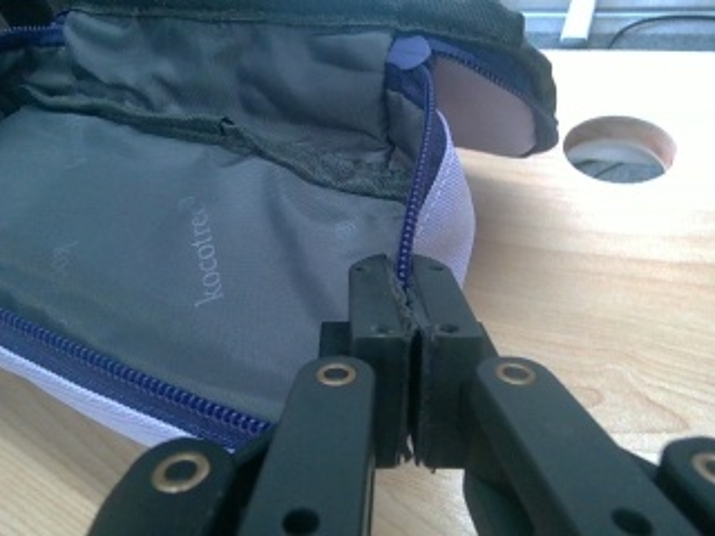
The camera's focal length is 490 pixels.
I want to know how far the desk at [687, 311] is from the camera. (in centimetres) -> 17.9 cm
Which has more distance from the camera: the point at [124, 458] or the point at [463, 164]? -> the point at [463, 164]
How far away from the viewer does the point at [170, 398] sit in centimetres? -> 9.6 cm
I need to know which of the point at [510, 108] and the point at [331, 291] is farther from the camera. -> the point at [510, 108]
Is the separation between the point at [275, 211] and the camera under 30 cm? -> yes
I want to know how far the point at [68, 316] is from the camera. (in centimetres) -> 13.1 cm
